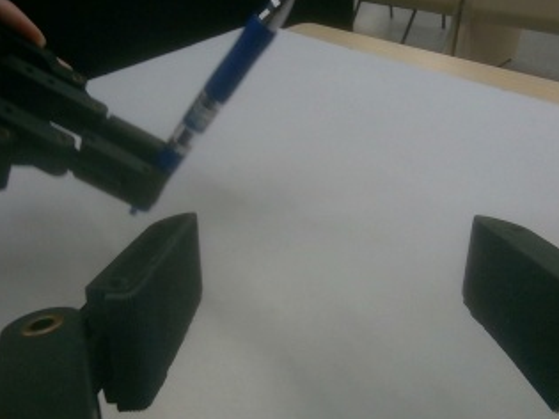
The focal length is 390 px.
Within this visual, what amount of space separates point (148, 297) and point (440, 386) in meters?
0.15

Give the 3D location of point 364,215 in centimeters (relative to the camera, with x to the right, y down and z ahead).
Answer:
(5.6, 0.4, 25.3)

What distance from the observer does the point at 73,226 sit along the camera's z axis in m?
0.28

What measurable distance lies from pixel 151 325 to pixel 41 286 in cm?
20.8

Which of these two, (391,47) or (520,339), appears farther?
(391,47)

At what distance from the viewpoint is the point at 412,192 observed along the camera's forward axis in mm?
264

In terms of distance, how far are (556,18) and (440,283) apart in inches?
62.95

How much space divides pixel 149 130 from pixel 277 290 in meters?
0.23

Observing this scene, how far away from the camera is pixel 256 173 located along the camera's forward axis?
0.30 metres

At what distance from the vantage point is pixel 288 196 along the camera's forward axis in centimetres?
27.7

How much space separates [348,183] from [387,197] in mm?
31

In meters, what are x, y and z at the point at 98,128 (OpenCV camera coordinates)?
(-0.091, -0.041, 0.198)

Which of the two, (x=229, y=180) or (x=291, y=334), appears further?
(x=229, y=180)

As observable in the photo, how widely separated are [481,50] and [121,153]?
76.09 inches

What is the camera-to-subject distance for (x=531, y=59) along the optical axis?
191.5 cm

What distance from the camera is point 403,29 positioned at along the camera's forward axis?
2337 millimetres

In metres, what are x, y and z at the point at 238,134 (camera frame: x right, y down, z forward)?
(-0.036, -0.068, 0.348)

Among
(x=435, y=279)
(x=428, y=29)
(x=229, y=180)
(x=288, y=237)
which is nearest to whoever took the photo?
(x=435, y=279)

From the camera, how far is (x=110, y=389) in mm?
70

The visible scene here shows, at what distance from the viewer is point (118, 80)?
18.47 inches

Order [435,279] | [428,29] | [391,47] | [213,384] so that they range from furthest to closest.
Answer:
1. [428,29]
2. [391,47]
3. [435,279]
4. [213,384]

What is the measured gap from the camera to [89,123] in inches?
7.82

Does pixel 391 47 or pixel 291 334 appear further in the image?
pixel 391 47
